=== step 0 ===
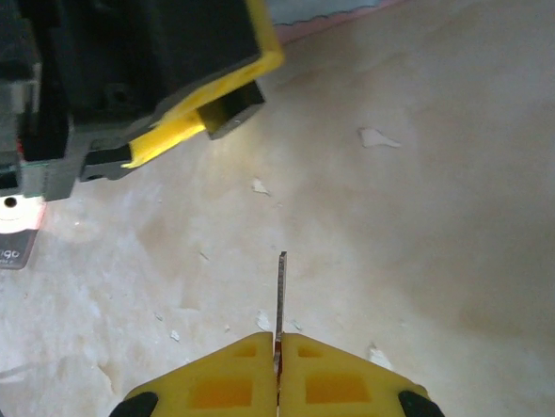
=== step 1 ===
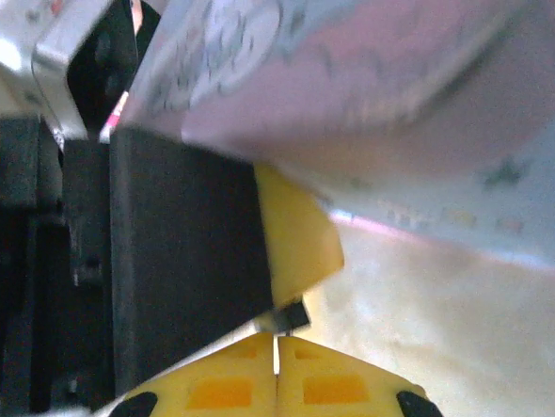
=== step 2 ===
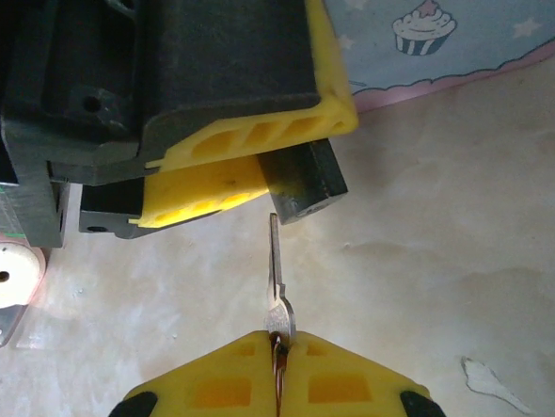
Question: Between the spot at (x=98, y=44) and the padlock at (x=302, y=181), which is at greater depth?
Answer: the padlock at (x=302, y=181)

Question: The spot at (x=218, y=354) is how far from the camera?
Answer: 7.8 centimeters

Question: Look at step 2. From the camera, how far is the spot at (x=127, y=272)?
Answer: 21.0 centimeters

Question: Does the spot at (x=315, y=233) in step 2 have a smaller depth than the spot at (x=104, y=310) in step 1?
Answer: nope

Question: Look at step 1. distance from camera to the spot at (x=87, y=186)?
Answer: 7.8 centimeters

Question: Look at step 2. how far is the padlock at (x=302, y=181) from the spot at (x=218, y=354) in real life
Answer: 5.2 centimeters

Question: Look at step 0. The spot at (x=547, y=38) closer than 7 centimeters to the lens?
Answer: nope

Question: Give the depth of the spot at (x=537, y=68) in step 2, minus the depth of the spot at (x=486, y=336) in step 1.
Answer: 2.2 centimeters

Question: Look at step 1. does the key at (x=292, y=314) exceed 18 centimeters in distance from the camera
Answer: nope

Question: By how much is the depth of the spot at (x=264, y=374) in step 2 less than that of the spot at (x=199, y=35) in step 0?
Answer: 3.0 centimeters

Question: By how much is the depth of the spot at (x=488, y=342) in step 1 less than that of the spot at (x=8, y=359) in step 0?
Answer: 20.8 centimeters

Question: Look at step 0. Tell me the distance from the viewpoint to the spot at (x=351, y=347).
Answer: 11.6 centimeters

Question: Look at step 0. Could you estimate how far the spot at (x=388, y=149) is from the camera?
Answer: 12.3 centimeters

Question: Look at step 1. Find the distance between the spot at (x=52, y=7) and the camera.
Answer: 10.2 centimeters

